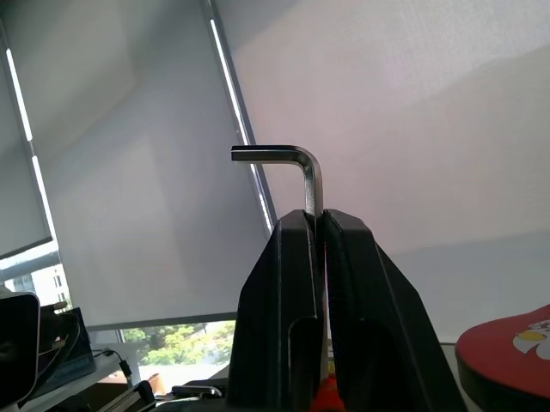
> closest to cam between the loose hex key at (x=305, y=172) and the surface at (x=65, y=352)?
loose hex key at (x=305, y=172)
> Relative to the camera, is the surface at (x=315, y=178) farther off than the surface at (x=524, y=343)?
no
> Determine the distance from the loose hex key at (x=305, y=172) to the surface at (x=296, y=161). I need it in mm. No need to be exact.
5
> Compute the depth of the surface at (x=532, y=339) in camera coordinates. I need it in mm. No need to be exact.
378
